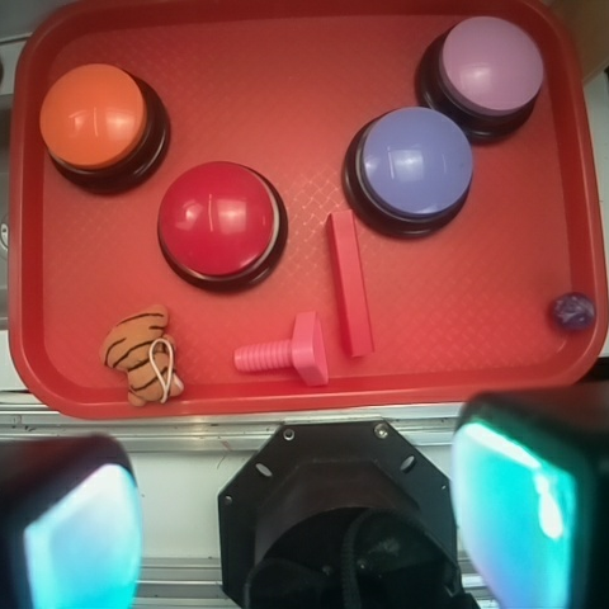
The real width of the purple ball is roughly 3.1 cm.
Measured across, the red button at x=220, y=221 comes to 8.1 cm.
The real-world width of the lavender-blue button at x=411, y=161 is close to 7.5 cm.
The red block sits 26.4 cm from the camera.
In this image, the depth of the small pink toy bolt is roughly 26.8 cm.
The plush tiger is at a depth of 25.7 cm.
